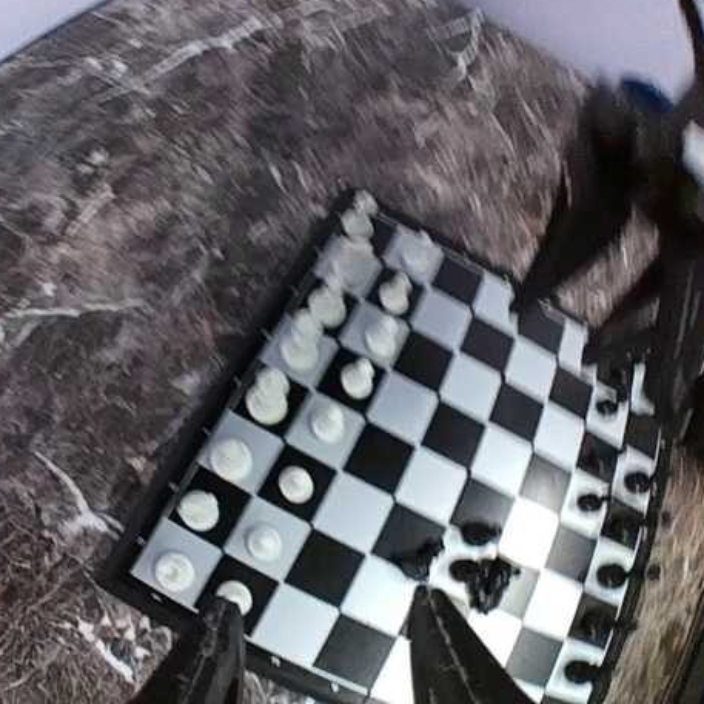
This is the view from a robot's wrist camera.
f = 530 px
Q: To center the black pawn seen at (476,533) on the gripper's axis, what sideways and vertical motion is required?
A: Right by 8.1 cm, down by 10.9 cm.
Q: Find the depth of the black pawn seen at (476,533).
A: 25.3 cm.
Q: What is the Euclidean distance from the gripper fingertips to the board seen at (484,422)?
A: 21.4 cm.
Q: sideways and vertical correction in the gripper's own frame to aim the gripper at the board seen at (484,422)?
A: Right by 9.2 cm, down by 7.3 cm.
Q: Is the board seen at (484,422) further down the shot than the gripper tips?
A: No.
